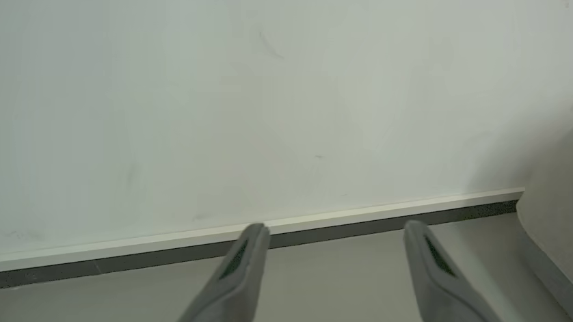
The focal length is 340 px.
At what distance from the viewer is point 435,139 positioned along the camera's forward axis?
1.864ft

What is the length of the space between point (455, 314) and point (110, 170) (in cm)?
52.6

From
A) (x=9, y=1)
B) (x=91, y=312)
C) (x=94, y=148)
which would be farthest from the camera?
(x=91, y=312)

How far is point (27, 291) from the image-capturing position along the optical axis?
0.580 meters

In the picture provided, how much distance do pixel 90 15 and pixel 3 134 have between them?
0.198 meters

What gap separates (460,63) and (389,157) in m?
0.182

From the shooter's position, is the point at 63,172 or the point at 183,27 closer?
the point at 183,27

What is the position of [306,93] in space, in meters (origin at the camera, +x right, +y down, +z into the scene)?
(0.030, -0.094, 0.487)

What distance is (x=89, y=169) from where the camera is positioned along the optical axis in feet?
1.643

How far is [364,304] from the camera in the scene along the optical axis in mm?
536

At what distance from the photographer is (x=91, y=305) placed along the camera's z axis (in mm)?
556

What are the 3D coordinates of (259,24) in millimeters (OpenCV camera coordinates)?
(-31, -162, 431)

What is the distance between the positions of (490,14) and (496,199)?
396 mm

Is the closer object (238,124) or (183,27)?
(183,27)

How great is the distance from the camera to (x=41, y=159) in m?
0.483

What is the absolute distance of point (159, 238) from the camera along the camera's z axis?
1.918 ft

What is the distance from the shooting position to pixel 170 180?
20.96 inches

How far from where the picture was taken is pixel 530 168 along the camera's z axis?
64.8 cm

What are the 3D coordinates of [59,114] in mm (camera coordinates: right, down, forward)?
(-282, -56, 455)

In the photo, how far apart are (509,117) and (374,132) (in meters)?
0.260

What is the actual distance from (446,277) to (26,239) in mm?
657

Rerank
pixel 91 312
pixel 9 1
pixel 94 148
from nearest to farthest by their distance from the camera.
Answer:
pixel 9 1 → pixel 94 148 → pixel 91 312

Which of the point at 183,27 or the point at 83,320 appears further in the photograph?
the point at 83,320
